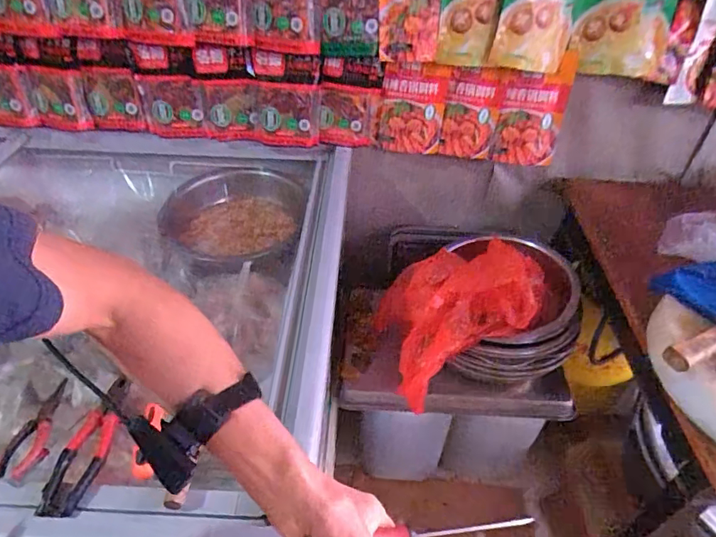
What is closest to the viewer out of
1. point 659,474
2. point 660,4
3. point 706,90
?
point 660,4

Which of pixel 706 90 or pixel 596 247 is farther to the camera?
pixel 596 247

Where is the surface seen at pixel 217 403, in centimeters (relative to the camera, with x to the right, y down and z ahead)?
(-12.2, 11.7, 42.3)

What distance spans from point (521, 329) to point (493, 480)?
544mm

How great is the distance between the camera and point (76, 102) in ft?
3.874

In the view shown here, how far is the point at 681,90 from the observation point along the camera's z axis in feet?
3.433

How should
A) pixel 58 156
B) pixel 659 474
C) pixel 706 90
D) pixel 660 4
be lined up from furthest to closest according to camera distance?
1. pixel 58 156
2. pixel 659 474
3. pixel 706 90
4. pixel 660 4

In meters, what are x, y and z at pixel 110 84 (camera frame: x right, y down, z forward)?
(-0.601, -0.447, 1.182)

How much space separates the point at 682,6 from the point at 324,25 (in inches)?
28.16

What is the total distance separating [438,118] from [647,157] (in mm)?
534

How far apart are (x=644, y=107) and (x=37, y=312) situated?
1.210 m

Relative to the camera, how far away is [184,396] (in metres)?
0.421

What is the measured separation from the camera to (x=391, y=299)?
4.034 feet

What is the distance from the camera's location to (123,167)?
4.225ft

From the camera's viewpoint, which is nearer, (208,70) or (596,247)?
(208,70)

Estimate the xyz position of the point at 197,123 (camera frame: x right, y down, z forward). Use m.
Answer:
(-0.407, -0.368, 1.231)

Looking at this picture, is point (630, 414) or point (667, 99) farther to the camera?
point (630, 414)

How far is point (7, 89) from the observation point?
1.177 m

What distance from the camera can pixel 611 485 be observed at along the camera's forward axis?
1212 millimetres

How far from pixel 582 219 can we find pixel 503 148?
37.9 cm

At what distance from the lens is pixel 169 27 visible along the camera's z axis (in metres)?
1.090

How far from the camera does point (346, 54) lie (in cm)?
112.4

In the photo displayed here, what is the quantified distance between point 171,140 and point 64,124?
0.264m
